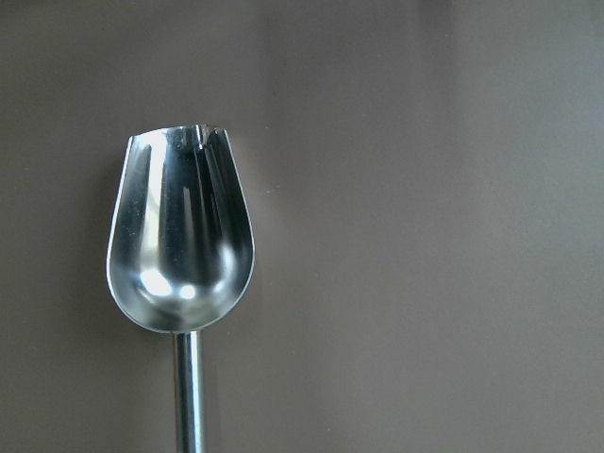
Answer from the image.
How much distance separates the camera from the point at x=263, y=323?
317 millimeters
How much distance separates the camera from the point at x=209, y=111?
324 millimeters
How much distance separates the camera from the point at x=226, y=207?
302 millimeters
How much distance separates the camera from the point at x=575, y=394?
303 millimeters
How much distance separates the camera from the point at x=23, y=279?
328 millimeters
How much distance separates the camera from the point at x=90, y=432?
322 millimeters
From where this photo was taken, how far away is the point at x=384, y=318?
313 millimeters
